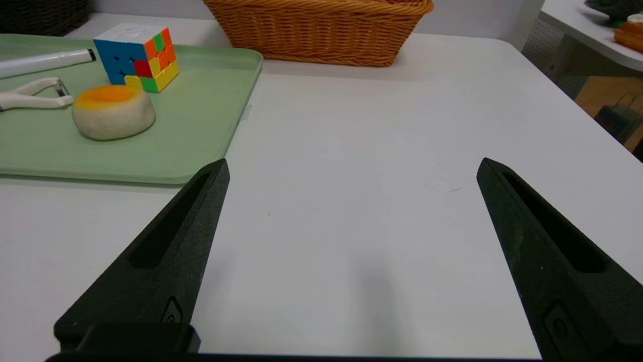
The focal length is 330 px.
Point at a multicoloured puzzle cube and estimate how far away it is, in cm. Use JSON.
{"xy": [134, 47], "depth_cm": 32.7}
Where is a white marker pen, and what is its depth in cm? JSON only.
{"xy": [23, 66], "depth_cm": 36.7}
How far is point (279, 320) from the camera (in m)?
0.183
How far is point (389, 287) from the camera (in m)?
0.202
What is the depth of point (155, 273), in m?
0.071
